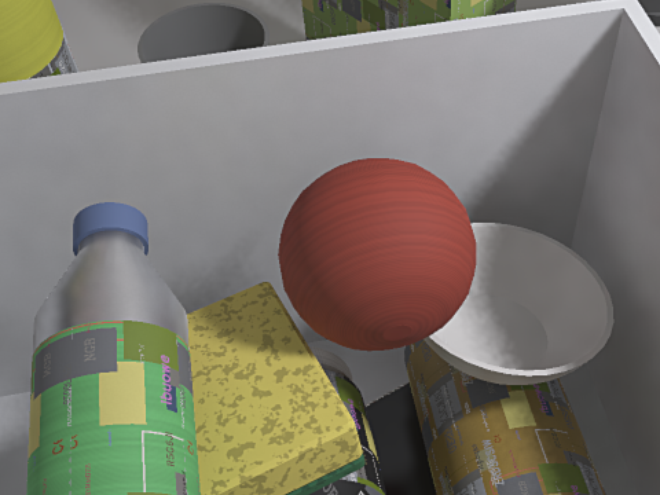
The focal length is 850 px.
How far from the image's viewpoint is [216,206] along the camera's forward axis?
431 mm

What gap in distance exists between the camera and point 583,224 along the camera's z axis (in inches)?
18.54

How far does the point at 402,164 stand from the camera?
341 mm

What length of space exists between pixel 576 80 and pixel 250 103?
15.5 centimetres

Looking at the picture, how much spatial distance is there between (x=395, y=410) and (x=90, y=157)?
21.9cm

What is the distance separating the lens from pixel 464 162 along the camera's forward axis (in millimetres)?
433

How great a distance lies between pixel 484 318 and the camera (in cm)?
42.5

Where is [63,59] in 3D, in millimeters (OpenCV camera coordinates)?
(-151, -107, 498)

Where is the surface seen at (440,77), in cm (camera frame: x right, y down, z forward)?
(5.1, -7.8, 38.9)

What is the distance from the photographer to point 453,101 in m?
0.401

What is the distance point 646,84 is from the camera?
0.362 m

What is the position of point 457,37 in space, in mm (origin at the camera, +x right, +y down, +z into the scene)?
(56, -93, 374)

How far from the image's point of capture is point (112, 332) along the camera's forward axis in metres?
0.305

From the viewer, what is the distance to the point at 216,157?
1.333 ft
